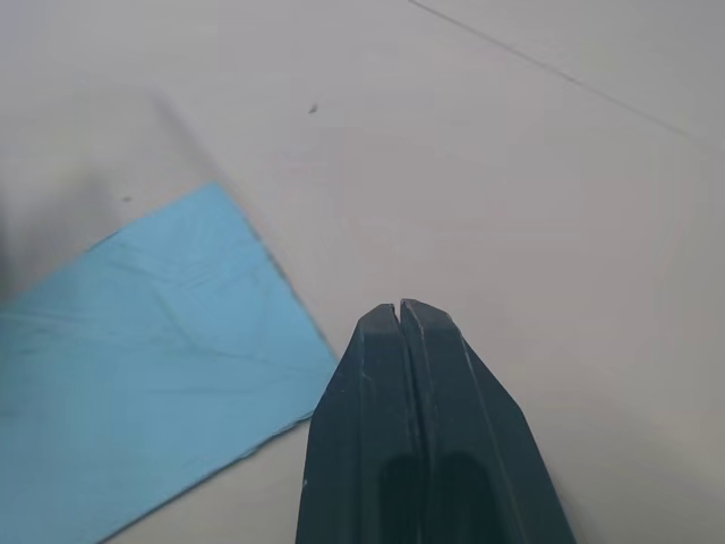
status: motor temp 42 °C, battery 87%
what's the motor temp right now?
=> 42 °c
Which of the sheet at <171, 339> and the surface at <207, 180> is at the front, depth-wise?
=> The sheet at <171, 339>
Distance of the surface at <548, 69> from the lens, in centimetres?
=> 17 centimetres
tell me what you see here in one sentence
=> a dark gripper with its fingers together points over a pale surface, with a flat light blue cloth or sheet lying to the left.
Can you measure the surface at <93, 245> to the sheet at <171, 339>, in centimetres?
=> 5 centimetres
Which one is less deep in the scene, the surface at <188, 158> or the surface at <368, 353>?
=> The surface at <368, 353>
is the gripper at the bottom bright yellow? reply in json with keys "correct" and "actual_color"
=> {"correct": false, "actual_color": "dark blue-grey"}
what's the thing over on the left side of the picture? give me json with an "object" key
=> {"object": "flat light blue cloth or sheet"}
